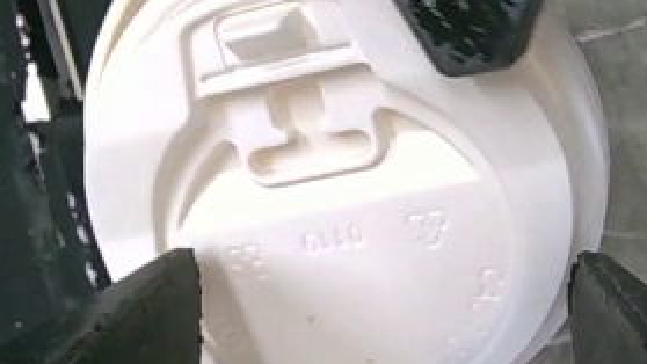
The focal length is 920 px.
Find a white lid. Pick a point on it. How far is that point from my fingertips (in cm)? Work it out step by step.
Where the fingertips would meet: pixel (383, 272), depth ≈ 14.9 cm
White lid: pixel (386, 216), depth ≈ 14.4 cm
Forward = object depth - fingertip depth = 14.4 - 14.9 = -0.5 cm
Right of the fingertips ≈ 0.1 cm
Down from the fingertips ≈ -0.9 cm
Total distance = √(forward² + right² + down²) = √((-0.5)² + 0.1² + (-0.9)²) = 1.0 cm
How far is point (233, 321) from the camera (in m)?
0.15
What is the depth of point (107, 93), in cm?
14.6
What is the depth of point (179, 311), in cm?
13.6
